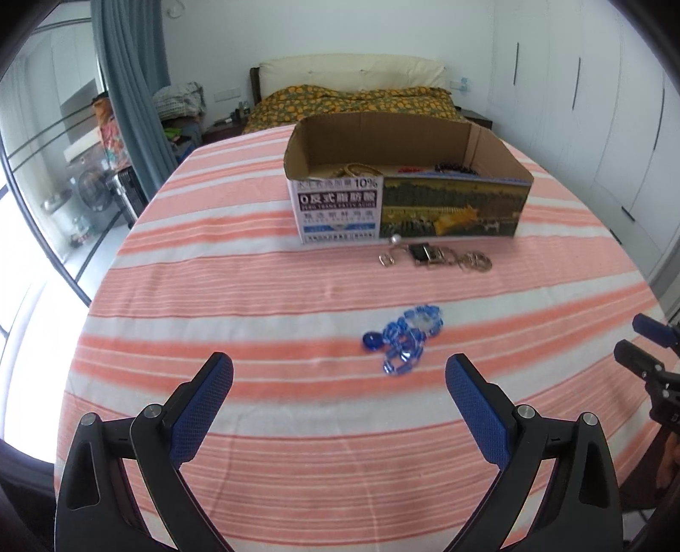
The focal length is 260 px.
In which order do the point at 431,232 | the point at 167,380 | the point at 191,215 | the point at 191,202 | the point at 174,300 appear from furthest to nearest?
the point at 191,202 > the point at 191,215 > the point at 431,232 > the point at 174,300 > the point at 167,380

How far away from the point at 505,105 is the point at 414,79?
3.304 feet

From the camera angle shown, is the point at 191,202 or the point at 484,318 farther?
the point at 191,202

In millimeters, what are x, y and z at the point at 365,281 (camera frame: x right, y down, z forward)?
(25, 5, 250)

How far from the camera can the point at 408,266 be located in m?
0.261

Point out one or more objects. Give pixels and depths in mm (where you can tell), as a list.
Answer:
- striped cloth (254,297): 241 mm
- blue bead bracelet (404,336)
- cardboard box (408,203): 253 mm

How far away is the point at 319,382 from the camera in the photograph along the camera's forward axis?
7.24 inches

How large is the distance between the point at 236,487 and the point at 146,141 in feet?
6.107

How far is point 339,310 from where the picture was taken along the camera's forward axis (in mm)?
228

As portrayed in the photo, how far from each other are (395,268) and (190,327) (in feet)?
0.688

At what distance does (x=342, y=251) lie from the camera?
27.9 cm

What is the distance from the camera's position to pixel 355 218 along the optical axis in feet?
0.879

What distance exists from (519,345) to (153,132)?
2019 mm

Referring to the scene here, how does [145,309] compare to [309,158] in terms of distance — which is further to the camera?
[309,158]

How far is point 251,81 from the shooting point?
1745mm

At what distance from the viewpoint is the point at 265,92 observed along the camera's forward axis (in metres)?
1.787

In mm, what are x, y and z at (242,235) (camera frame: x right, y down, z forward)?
(-120, -51, 306)

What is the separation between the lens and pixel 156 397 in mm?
167
